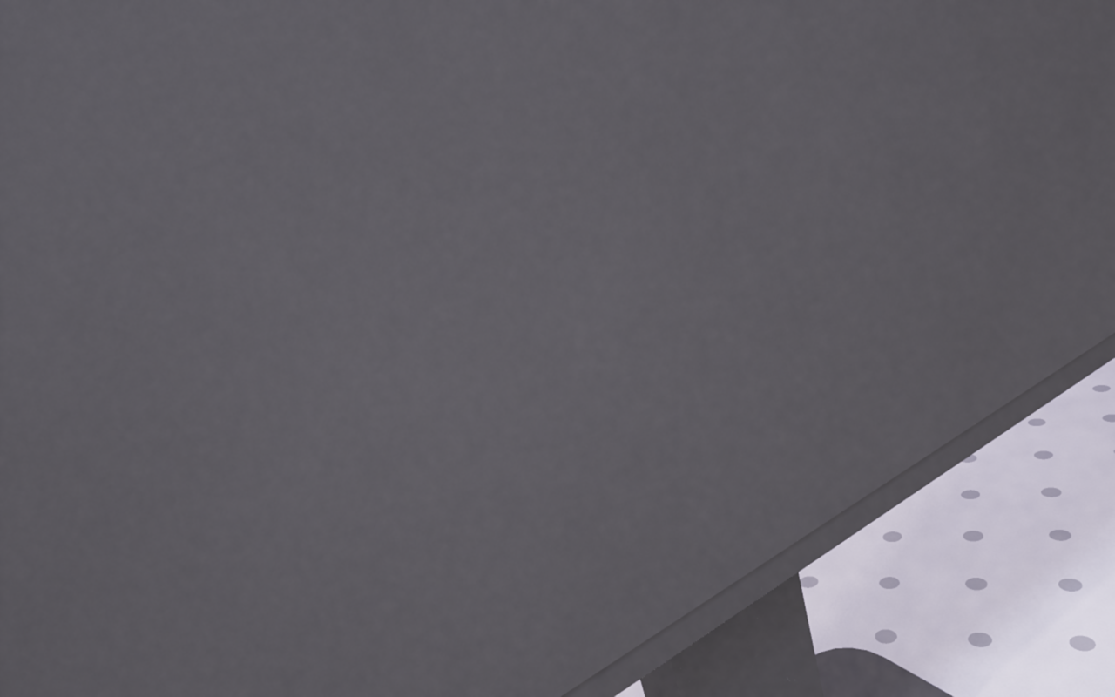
Seen from the camera, point x=861, y=454 lies at a depth of 11.4 inches.
The range from the camera to point x=255, y=426 is 7.5 inches.
In this photo, of point x=200, y=19 and point x=973, y=465, the more distant one is point x=973, y=465.
From the viewpoint of this photo, point x=430, y=280 is 8.0 inches away.
Measured from the camera, point x=914, y=435 is 11.8 inches away.
In camera coordinates, point x=804, y=434 has a depth of 10.8 inches.
